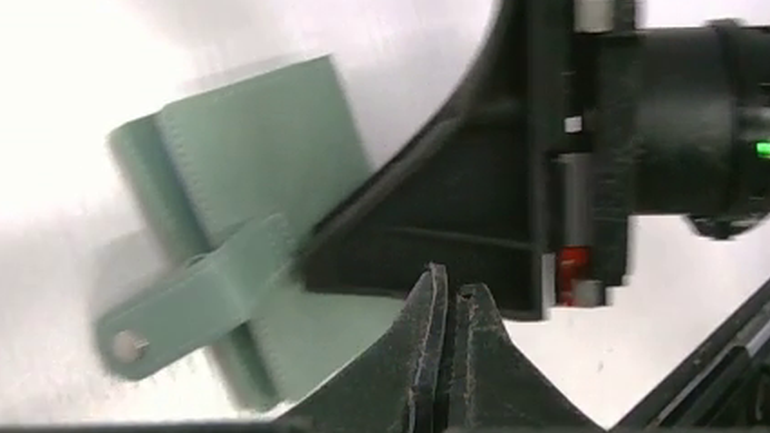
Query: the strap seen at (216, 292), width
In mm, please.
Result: Best guess: 23 millimeters.
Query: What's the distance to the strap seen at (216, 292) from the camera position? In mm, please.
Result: Approximately 199 millimeters.
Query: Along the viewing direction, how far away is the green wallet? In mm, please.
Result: Around 231 millimeters.
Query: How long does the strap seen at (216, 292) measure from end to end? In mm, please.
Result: Approximately 65 millimeters.
